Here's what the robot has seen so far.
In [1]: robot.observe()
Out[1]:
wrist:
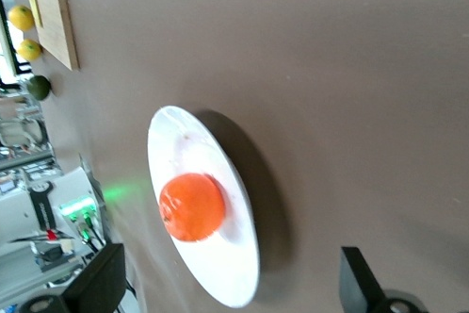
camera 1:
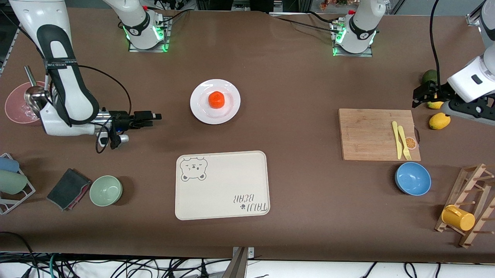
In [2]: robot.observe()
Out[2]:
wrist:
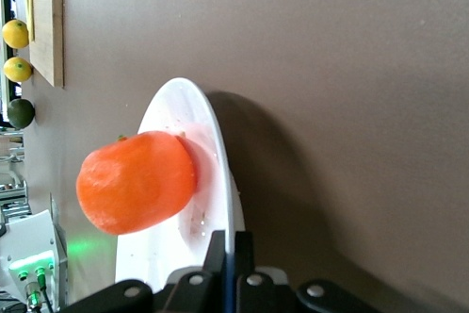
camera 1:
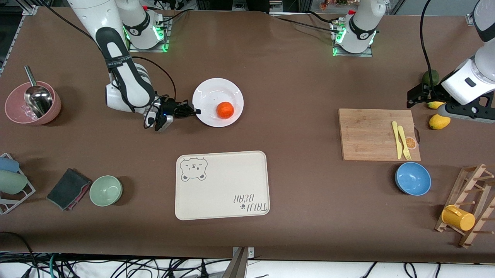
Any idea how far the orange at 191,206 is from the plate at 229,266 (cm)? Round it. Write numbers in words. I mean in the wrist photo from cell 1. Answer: nine centimetres
